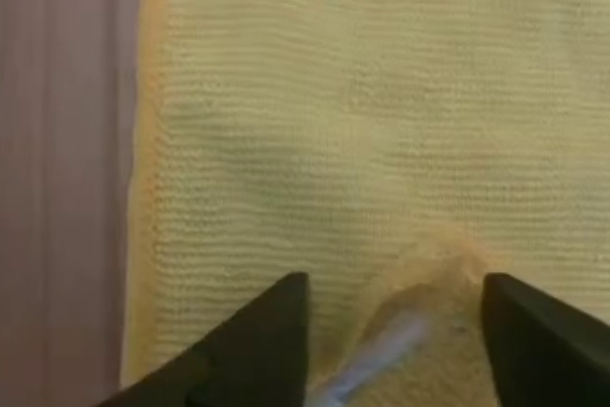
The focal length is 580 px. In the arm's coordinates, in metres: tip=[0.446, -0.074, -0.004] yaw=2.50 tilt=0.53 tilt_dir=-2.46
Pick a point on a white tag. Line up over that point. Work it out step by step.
White tag: pixel (366, 370)
Spot straight below the gripper: (394, 293)
Gap right in the picture: about -0.005 m
Gap up in the picture: about -0.015 m
Picture right, in the arm's axes = (cos(yaw), sin(yaw)) = (cos(2.50), sin(2.50)) = (-0.801, 0.598)
Picture up, in the arm's axes = (-sin(yaw), cos(yaw)) = (-0.598, -0.801)
Move = gap right * picture right + gap up * picture up = -0.005 * (-0.801, 0.598) + (-0.015) * (-0.598, -0.801) = (0.013, 0.009) m
Goal = tip + move = (0.446, -0.074) + (0.013, 0.009) = (0.459, -0.065) m
Length of the move = sqrt(0.013^2 + 0.009^2) = 0.016 m
Lined up already (within 0.02 m)? 0.016 < 0.02, so yes
